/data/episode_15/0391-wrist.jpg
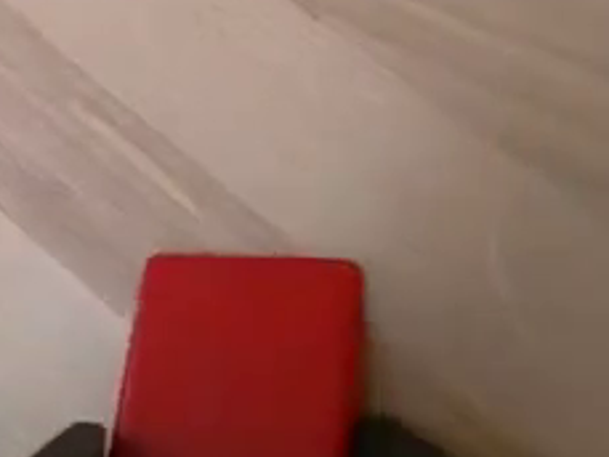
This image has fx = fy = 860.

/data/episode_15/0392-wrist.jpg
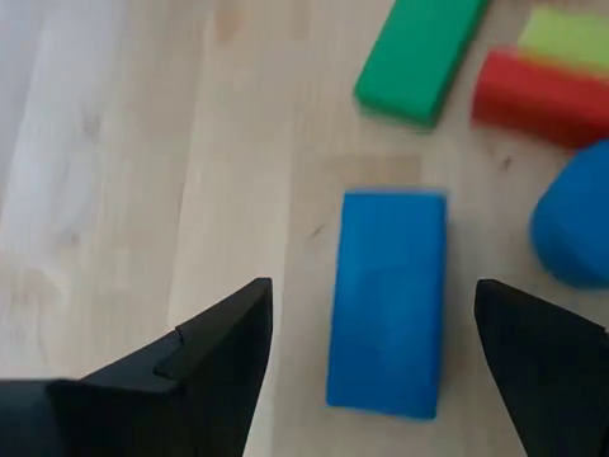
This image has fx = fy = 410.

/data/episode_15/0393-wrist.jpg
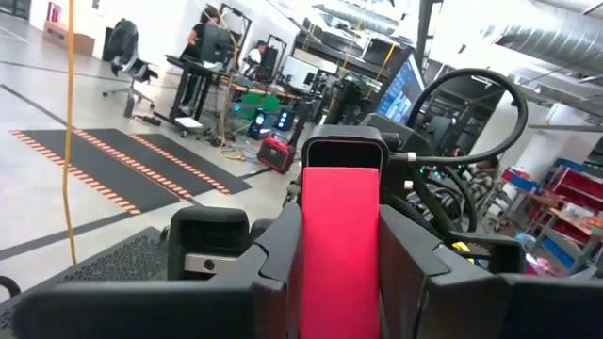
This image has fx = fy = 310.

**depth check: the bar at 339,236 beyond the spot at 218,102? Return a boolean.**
false

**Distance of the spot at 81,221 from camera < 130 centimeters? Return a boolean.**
false

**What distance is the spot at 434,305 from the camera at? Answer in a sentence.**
Along the camera's viewing axis, the spot at 434,305 is 6.0 centimeters out.

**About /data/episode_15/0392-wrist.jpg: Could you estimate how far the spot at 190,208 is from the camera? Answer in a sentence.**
In camera coordinates, the spot at 190,208 has a depth of 16.9 centimeters.

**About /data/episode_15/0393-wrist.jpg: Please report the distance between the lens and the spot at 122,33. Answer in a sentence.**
In camera coordinates, the spot at 122,33 has a depth of 407.3 centimeters.

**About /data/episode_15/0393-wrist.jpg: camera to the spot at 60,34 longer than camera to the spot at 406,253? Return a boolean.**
true

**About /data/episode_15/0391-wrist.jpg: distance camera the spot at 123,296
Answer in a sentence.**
The distance from the camera to the spot at 123,296 is 10.1 centimeters.

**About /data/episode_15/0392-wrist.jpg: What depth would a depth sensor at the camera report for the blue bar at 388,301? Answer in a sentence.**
The camera depth at the blue bar at 388,301 is 11.3 centimeters.

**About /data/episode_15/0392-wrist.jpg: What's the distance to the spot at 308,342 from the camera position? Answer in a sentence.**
Relative to the camera, the spot at 308,342 sits at a depth of 14.3 centimeters.

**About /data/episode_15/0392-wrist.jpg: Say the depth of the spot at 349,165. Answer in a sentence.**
Along the camera's viewing axis, the spot at 349,165 is 15.1 centimeters out.

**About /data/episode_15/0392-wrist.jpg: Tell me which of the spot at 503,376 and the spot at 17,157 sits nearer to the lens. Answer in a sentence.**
Looking at the spot at 503,376 and the spot at 17,157, what sits nearer the lens is the spot at 503,376.

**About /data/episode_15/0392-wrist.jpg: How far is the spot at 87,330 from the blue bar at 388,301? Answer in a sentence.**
Measured point to point, the spot at 87,330 and the blue bar at 388,301 are 12.8 centimeters apart.

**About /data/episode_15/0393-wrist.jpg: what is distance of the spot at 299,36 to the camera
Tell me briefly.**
The spot at 299,36 sits 560.0 centimeters from the camera.

